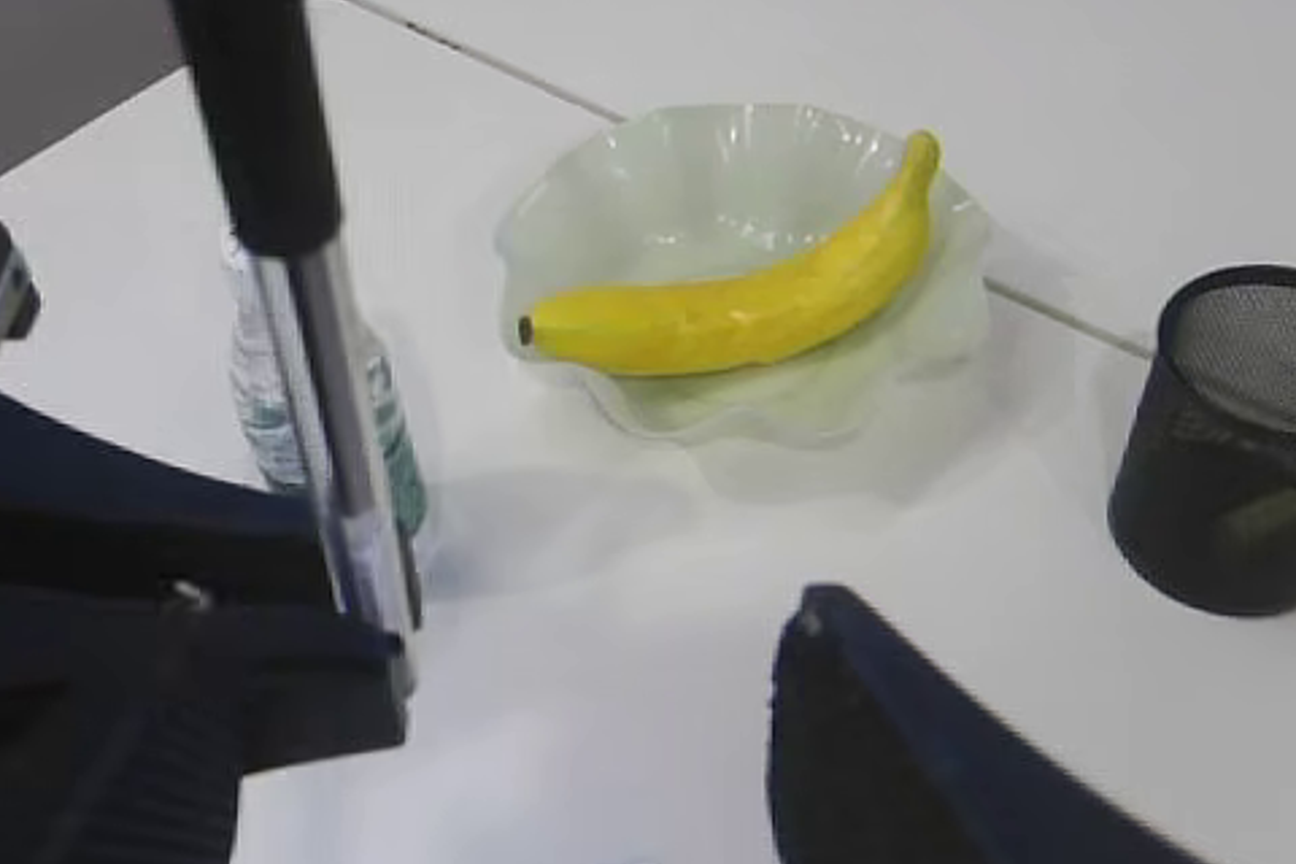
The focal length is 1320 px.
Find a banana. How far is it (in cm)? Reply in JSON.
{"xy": [749, 292], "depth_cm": 60.0}
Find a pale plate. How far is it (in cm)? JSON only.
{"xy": [584, 209], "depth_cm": 65.3}
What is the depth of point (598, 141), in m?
0.665
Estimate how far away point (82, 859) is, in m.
0.080
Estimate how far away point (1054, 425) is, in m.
0.570
